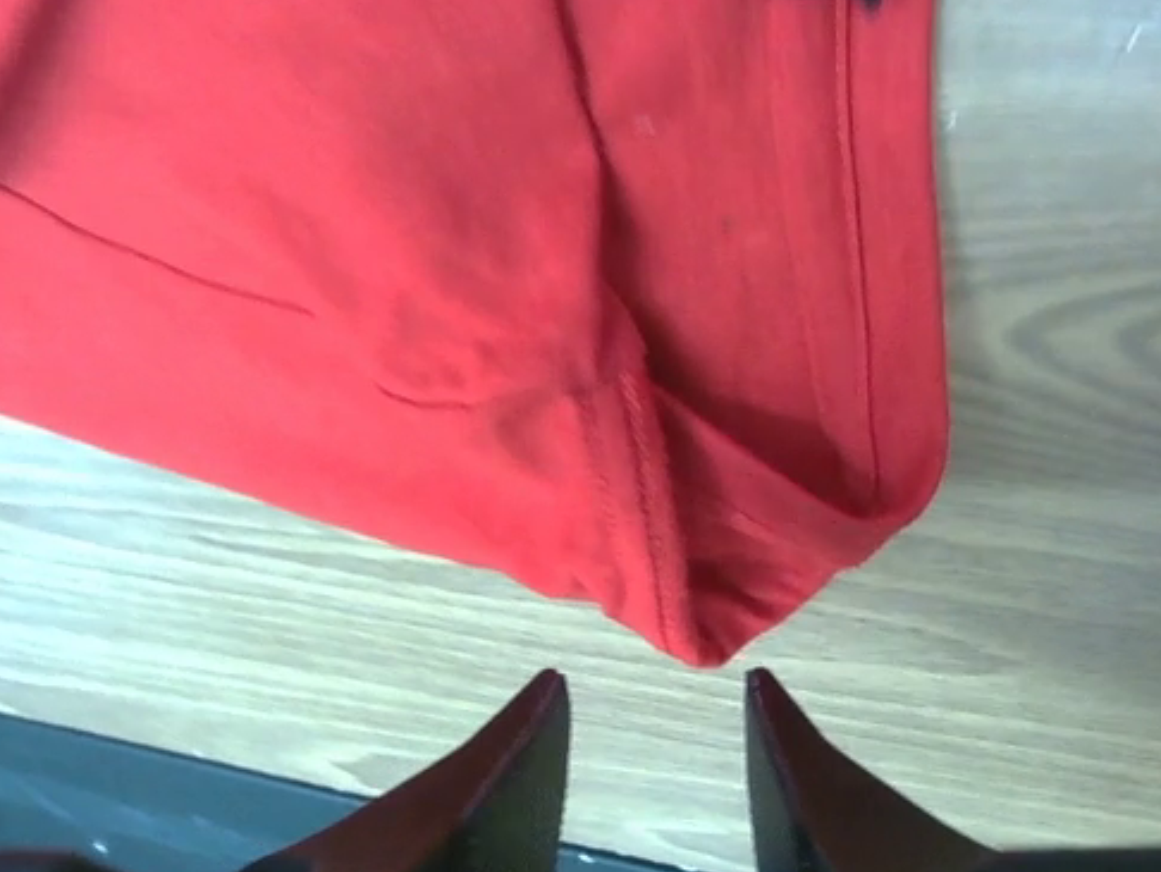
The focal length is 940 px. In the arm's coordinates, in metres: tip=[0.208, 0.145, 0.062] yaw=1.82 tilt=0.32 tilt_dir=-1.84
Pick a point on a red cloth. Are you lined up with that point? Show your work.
Red cloth: at (531, 283)
Spot straight below the gripper: (710, 546)
Error right in the image ≈ -0.029 m
Error up in the image ≈ 0.048 m
Image right, in the arm's axes = (cos(yaw), sin(yaw)) = (cos(1.82), sin(1.82)) = (-0.247, 0.969)
Image up, in the arm's axes = (-sin(yaw), cos(yaw)) = (-0.969, -0.247)
Move = error right * image right + error up * image up = -0.029 * (-0.247, 0.969) + 0.048 * (-0.969, -0.247) = (-0.039, -0.040) m
Target = tip + move = (0.208, 0.145) + (-0.039, -0.040) = (0.169, 0.105) m
Distance to move = sqrt((-0.039)^2 + (-0.040)^2) = 0.056 m
Lined up (within 0.02 m)? 0.056 >= 0.02, so no
